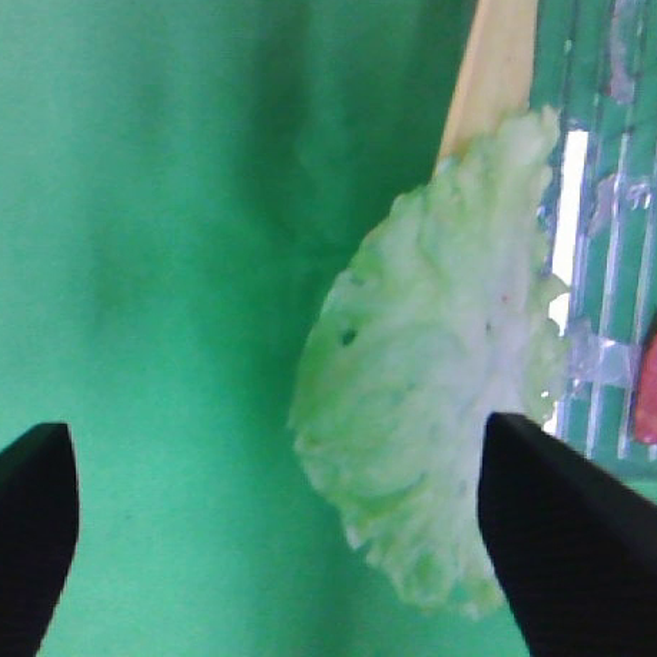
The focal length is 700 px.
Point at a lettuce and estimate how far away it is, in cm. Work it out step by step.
Pixel: (431, 338)
Edge pixels: (376, 566), (504, 121)
Apparent span = sqrt((504 - 376)^2 + (566 - 121)^2) = 463 px
Actual span ≈ 10.3 cm
Depth = focal length * actual span / apparent span = 700 * 10.3 / 463 = 15.6 cm
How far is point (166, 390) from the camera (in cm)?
21.9
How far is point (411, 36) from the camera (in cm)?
21.2
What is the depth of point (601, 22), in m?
0.216
